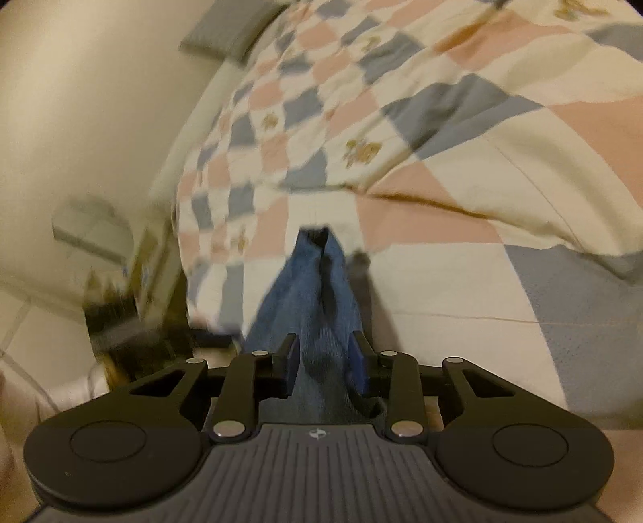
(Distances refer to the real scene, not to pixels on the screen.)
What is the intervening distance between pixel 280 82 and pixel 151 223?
106.3 cm

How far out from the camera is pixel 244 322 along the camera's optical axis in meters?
0.44

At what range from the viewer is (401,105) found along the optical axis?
0.32m

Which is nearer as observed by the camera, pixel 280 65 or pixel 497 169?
pixel 497 169

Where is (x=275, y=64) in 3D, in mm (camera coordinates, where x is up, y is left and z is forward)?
(715, 153, 837)

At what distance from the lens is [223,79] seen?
1.17 metres

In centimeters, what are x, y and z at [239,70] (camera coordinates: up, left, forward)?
(96.3, 38.4, 114.4)

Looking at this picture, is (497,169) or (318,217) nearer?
(497,169)

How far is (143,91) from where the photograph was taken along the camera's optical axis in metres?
1.14

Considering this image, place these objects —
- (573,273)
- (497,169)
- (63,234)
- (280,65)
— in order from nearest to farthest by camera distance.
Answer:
(573,273) → (497,169) → (280,65) → (63,234)

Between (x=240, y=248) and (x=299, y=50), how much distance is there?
0.67m

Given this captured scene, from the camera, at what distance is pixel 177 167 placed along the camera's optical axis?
1277mm

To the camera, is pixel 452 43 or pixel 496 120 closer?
pixel 496 120

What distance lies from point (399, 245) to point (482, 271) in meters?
0.09

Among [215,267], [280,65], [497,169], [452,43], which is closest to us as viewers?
[497,169]

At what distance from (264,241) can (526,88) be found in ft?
1.38

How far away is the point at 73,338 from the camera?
4.829ft

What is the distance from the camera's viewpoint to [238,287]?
50.9 centimetres

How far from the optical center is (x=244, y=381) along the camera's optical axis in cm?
8.0

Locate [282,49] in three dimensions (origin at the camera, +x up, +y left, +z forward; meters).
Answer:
(0.826, 0.140, 0.875)

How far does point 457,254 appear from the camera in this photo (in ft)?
0.72

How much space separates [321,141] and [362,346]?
1.519 feet

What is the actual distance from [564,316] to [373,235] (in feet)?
0.67
